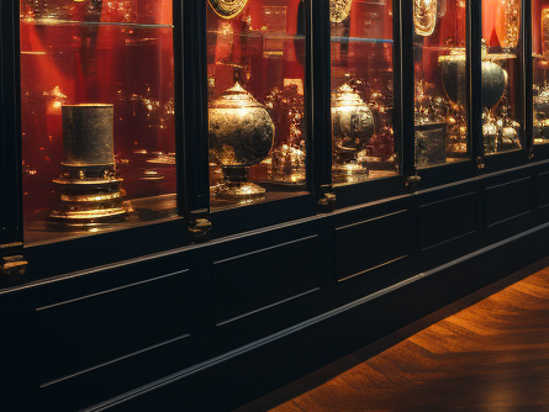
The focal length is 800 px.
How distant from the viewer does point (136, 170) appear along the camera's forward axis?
3.70 metres

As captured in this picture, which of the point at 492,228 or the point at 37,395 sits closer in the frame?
the point at 37,395

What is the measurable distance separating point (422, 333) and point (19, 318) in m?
2.23

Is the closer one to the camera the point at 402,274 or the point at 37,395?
the point at 37,395

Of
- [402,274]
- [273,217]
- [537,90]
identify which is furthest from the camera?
[537,90]

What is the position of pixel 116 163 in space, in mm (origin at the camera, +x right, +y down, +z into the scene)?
(-607, -193, 3633)

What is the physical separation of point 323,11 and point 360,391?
5.94ft

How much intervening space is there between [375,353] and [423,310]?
1.87 feet

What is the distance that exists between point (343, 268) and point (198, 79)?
131cm

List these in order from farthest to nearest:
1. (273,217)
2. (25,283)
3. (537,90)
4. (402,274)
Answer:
(537,90), (402,274), (273,217), (25,283)

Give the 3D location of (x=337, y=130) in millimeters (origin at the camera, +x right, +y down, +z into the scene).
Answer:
(343, -404, 4330)

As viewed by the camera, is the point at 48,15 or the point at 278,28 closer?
the point at 48,15

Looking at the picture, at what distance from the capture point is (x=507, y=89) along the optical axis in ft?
18.4

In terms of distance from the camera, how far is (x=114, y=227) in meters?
3.33

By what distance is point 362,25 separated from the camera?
4.37 metres

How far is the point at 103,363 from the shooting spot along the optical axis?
3274 mm

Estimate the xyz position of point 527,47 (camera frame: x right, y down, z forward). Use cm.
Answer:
(185, -116, 563)

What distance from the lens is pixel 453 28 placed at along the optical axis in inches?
194

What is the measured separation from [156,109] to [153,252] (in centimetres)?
63

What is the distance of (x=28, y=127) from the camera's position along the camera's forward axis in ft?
11.3

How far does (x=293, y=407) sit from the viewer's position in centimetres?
371

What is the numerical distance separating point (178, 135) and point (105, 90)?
1.21 ft

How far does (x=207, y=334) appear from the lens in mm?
3608
